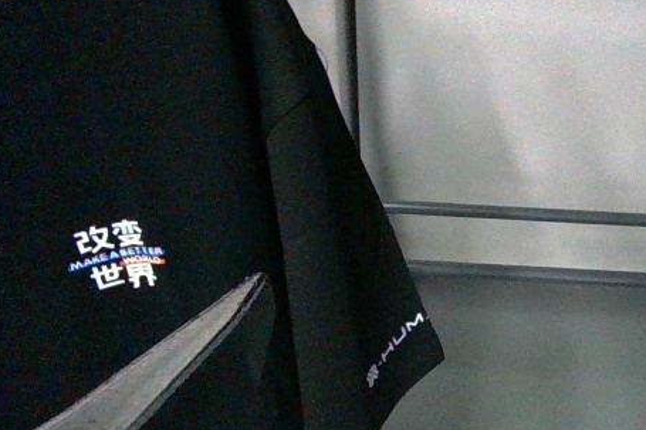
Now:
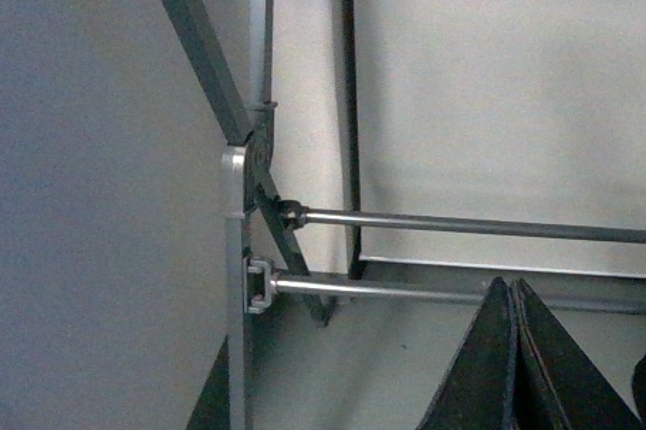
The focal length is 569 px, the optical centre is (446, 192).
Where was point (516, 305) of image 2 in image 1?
on the gripper
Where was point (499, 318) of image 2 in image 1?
on the gripper
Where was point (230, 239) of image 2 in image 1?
hidden
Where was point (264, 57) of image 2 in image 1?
hidden
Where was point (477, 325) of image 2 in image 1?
on the gripper
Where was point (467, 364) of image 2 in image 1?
on the gripper
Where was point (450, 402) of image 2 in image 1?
on the gripper
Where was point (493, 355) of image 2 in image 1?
on the gripper
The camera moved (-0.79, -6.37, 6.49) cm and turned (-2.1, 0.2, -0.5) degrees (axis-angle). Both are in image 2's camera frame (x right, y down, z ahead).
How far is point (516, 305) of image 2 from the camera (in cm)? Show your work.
In image 1: it moves with the camera, so can't triangulate
Depth ≈ 8.9 cm
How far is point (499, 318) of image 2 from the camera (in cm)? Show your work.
In image 1: it moves with the camera, so can't triangulate
Depth ≈ 8.6 cm
